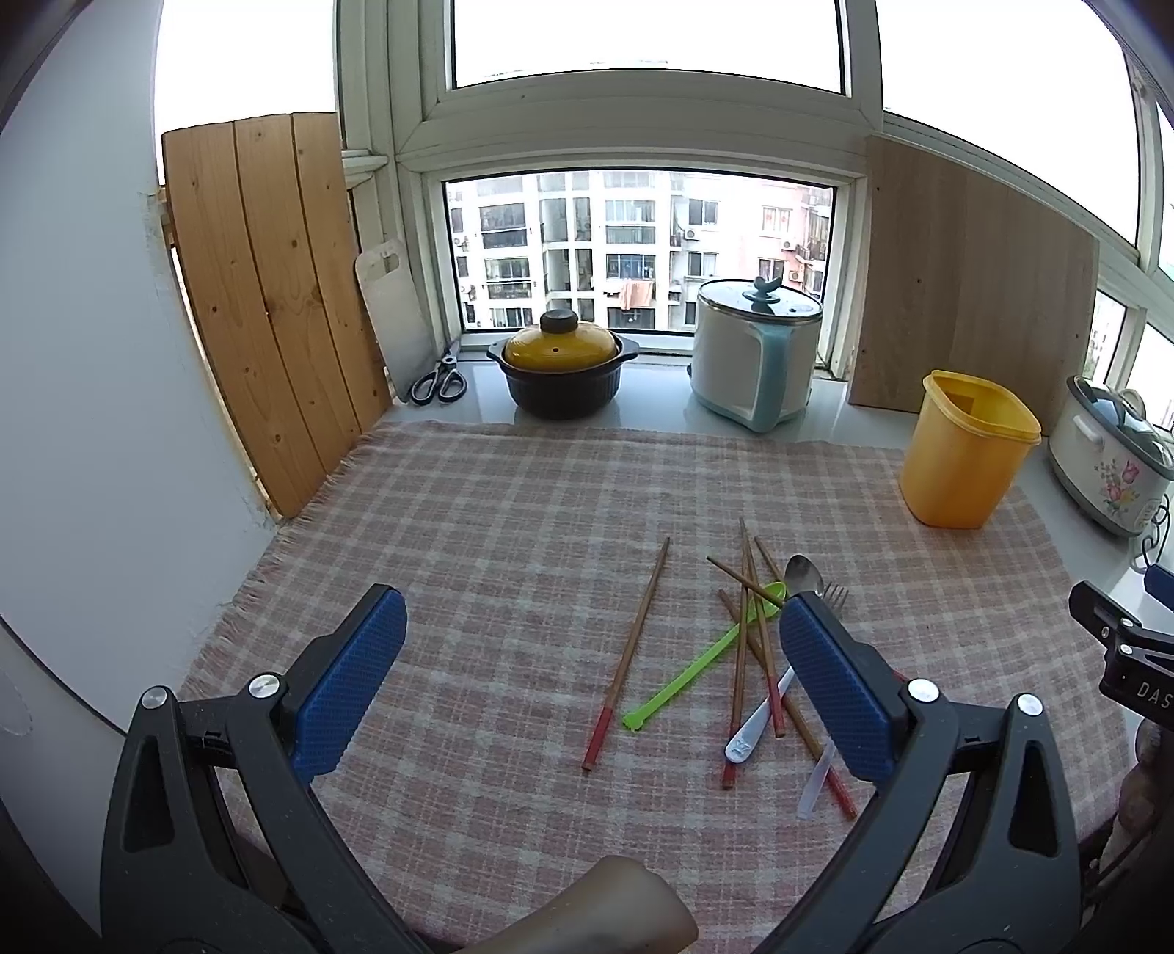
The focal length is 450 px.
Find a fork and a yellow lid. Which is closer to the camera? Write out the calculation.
Fork: pixel (739, 746), depth ≈ 24.1 cm
Yellow lid: pixel (560, 343), depth ≈ 54.4 cm
Depths: 24.1 < 54.4
Closer: fork
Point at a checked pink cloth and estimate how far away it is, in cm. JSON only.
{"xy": [519, 541], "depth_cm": 41.4}
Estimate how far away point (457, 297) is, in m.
0.746
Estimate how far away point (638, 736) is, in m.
0.265
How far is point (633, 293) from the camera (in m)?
0.712
